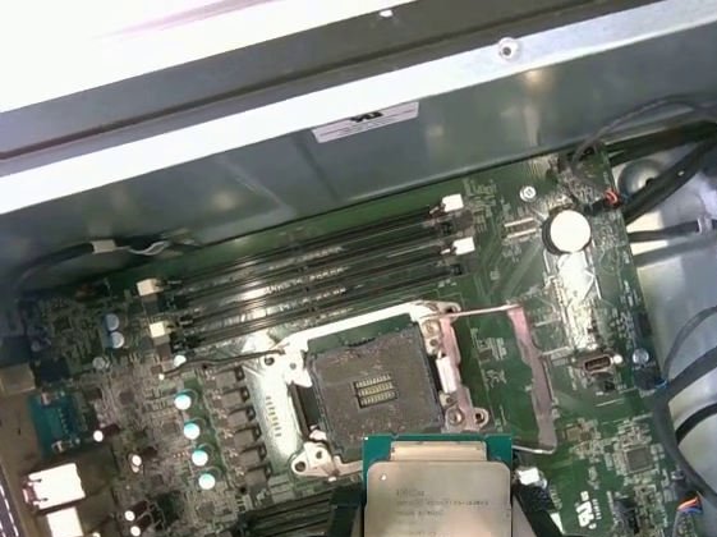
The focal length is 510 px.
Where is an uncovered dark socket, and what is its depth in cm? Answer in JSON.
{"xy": [372, 385], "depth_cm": 25.5}
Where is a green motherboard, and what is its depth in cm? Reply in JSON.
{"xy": [511, 371], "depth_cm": 25.9}
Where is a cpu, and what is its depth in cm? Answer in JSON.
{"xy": [437, 529], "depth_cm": 14.5}
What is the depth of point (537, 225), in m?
0.255
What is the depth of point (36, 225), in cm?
15.7
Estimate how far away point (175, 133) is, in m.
0.102
